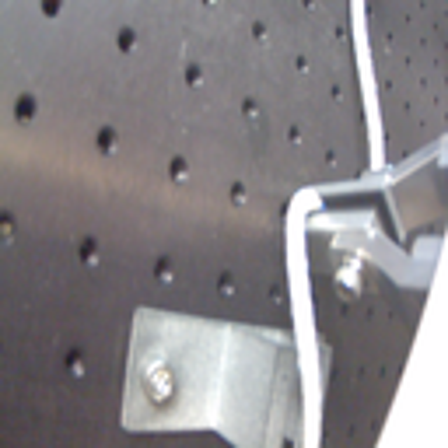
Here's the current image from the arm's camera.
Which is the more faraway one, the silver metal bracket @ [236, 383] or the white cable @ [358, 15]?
the white cable
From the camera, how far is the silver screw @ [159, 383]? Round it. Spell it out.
four inches
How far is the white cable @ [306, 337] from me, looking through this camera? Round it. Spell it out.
four inches
